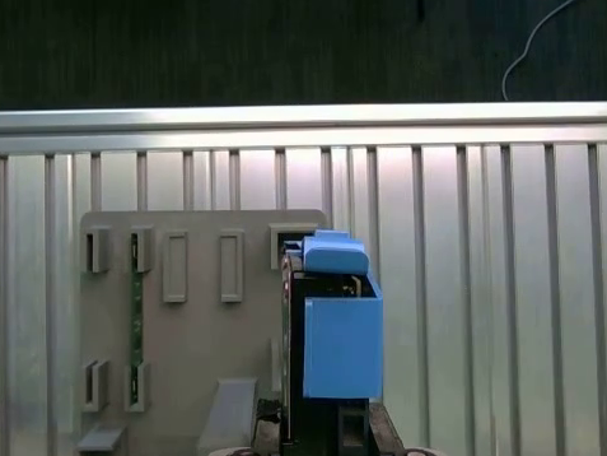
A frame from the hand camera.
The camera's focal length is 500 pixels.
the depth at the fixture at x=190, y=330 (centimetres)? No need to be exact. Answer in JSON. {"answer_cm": 42}
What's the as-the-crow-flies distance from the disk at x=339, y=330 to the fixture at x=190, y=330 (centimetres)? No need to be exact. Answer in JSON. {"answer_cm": 32}
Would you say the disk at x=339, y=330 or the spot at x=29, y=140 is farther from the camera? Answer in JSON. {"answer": "spot at x=29, y=140"}
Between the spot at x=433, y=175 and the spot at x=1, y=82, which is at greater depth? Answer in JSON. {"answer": "spot at x=1, y=82"}
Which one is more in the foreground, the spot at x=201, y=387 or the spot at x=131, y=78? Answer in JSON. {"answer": "spot at x=201, y=387"}
